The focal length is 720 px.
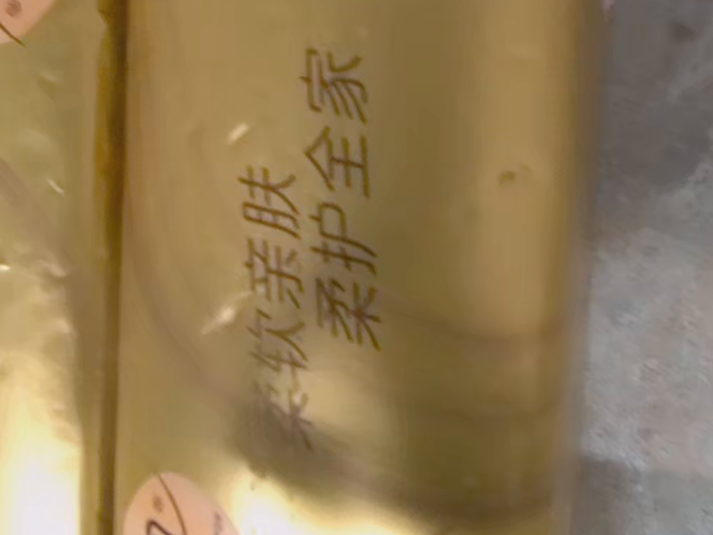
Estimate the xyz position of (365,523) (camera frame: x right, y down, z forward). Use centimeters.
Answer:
(0.2, 3.7, 12.0)

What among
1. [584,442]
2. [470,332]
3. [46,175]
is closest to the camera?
[470,332]

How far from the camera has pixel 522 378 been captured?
0.364 ft

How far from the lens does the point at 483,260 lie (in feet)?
0.356

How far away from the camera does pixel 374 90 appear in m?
0.107

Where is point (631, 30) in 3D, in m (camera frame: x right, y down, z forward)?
(0.066, -0.053, 0.166)

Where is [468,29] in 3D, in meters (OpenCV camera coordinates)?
(0.016, -0.032, 0.102)

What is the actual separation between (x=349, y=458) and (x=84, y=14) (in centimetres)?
8.6

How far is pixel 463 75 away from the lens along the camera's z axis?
104mm

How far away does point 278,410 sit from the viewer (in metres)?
0.121

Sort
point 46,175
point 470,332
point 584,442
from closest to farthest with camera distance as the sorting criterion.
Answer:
point 470,332 < point 46,175 < point 584,442

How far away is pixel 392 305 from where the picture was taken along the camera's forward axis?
0.368 ft

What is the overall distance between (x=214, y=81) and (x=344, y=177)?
0.027m

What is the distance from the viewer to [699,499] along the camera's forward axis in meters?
0.176

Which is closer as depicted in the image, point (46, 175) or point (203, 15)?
point (203, 15)

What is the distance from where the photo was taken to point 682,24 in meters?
0.162

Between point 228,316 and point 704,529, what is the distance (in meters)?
0.129

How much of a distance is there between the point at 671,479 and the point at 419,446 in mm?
94

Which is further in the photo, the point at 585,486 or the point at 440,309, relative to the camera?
the point at 585,486

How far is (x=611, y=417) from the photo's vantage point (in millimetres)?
180

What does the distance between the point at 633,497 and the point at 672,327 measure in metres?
0.041

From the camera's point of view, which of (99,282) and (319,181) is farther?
(99,282)

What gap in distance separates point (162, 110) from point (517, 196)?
60 mm
